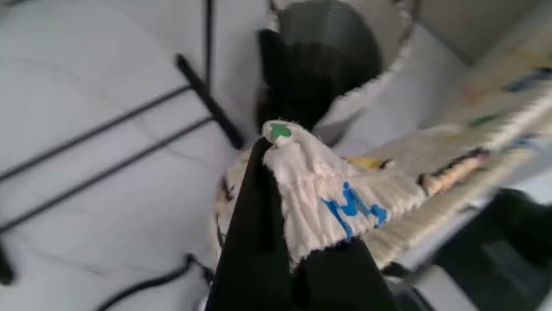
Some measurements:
1. farther from camera: pixel (445, 91) than pixel (197, 169)?
yes
2. Calculate the distance from pixel (139, 151) to pixel (186, 13). (Unit: cm)
60.8 cm
3. What distance is pixel (186, 13) from the camera at (cm)?
130.3 cm
4. Checking: how far is pixel (30, 44) from my camera right now (cm)?
110.7 cm
5. How far is pixel (445, 91) located from pixel (248, 43) (cm)?
78.1 cm
6. I want to know how far pixel (139, 151) is from the camera. (Unit: cm)
103.3 cm
